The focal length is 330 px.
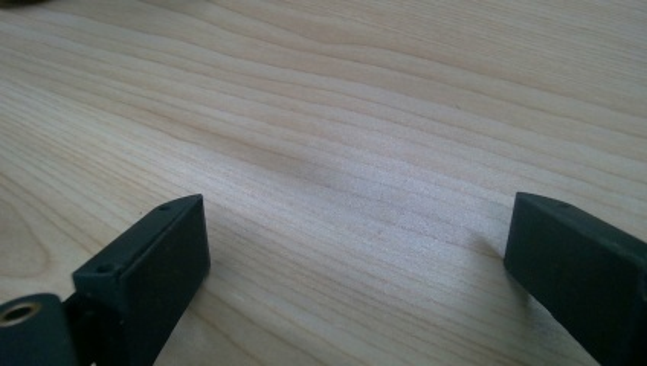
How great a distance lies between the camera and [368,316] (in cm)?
9.1

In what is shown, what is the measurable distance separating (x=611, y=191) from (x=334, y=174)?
91 mm

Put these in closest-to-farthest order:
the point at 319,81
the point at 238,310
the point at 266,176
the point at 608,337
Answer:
the point at 608,337, the point at 238,310, the point at 266,176, the point at 319,81

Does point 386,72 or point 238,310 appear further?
point 386,72

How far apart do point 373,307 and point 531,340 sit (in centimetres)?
4.3

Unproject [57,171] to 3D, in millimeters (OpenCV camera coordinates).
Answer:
(-93, -4, 115)

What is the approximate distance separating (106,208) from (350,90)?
0.096 meters

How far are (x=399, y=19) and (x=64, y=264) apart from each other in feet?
0.519

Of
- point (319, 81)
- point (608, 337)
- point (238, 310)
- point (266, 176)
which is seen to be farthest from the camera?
point (319, 81)

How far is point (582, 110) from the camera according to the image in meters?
0.124

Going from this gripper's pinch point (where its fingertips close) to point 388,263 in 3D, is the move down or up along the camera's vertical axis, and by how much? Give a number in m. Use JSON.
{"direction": "down", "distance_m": 0.017}

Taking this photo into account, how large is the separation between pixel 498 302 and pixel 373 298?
0.115 feet

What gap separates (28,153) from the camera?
0.118 meters

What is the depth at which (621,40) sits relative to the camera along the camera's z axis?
0.141 meters

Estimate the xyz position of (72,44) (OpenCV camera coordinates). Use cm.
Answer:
(-11.1, -6.1, 14.5)

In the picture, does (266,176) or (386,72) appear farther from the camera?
(386,72)

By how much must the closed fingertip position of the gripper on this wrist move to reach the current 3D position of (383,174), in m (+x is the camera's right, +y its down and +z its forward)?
(0.012, -0.009, 0.000)

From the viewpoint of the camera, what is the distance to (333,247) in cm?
10.1

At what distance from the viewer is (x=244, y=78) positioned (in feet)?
0.441

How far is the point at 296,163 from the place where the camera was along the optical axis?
0.115 meters

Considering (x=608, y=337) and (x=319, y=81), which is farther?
(x=319, y=81)

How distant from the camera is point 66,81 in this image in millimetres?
135

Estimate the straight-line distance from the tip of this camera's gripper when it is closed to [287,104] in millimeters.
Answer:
46

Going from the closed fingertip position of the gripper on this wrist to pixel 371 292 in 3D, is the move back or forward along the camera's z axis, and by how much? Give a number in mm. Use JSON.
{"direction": "back", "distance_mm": 18}

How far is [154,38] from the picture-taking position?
0.147 m

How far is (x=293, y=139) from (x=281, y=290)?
53mm

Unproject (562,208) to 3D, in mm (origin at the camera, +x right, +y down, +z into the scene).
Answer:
(53, 6, 73)
